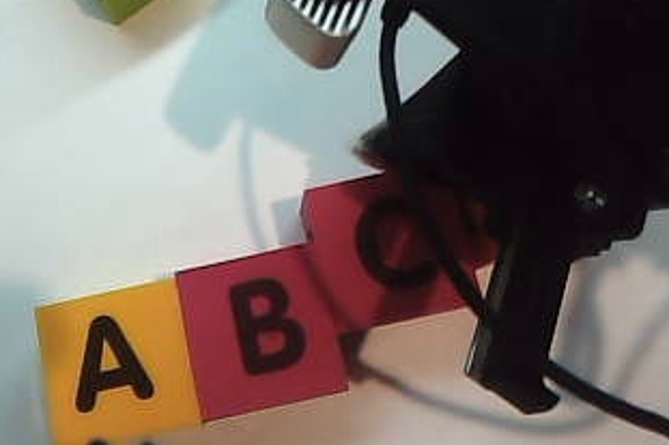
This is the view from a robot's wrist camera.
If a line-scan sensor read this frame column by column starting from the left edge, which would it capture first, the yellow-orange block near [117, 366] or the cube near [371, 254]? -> the yellow-orange block
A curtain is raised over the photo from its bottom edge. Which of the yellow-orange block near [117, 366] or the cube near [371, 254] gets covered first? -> the yellow-orange block
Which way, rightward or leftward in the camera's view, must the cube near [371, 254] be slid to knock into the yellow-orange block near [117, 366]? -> leftward
